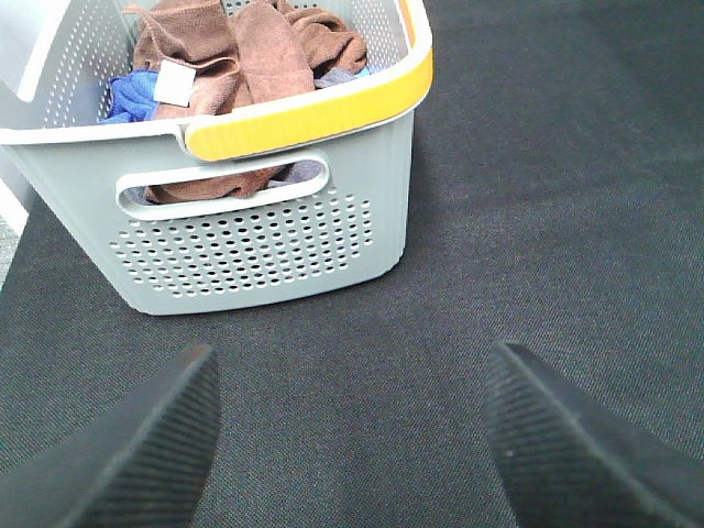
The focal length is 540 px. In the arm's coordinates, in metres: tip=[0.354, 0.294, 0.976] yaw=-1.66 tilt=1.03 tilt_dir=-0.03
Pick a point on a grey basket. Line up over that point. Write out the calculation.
Grey basket: at (263, 242)
Spot straight below the gripper: below the image
Offset right in the image ≈ -0.069 m
Offset up in the image ≈ 0.176 m
Image right, in the arm's axes = (cos(yaw), sin(yaw)) = (cos(-1.66), sin(-1.66)) = (-0.089, -0.996)
Image up, in the arm's axes = (-sin(yaw), cos(yaw)) = (0.996, -0.089)
Move = offset right × image right + offset up × image up = -0.069 × (-0.089, -0.996) + 0.176 × (0.996, -0.089) = (0.181, 0.053) m
Goal = tip + move = (0.354, 0.294) + (0.181, 0.053) = (0.535, 0.347) m
Distance to move = √(0.181² + 0.053²) = 0.189 m
Already lined up (within 0.02 m)? 0.189 ≥ 0.02, so no
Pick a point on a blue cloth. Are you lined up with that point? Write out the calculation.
Blue cloth: at (128, 96)
Spot straight below the gripper: below the image
Offset right in the image ≈ -0.208 m
Offset up in the image ≈ 0.349 m
Image right, in the arm's axes = (cos(yaw), sin(yaw)) = (cos(-1.66), sin(-1.66)) = (-0.089, -0.996)
Image up, in the arm's axes = (-sin(yaw), cos(yaw)) = (0.996, -0.089)
Move = offset right × image right + offset up × image up = -0.208 × (-0.089, -0.996) + 0.349 × (0.996, -0.089) = (0.366, 0.176) m
Goal = tip + move = (0.354, 0.294) + (0.366, 0.176) = (0.720, 0.470) m
Distance to move = √(0.366² + 0.176²) = 0.406 m
Lined up (within 0.02 m)? 0.406 ≥ 0.02, so no
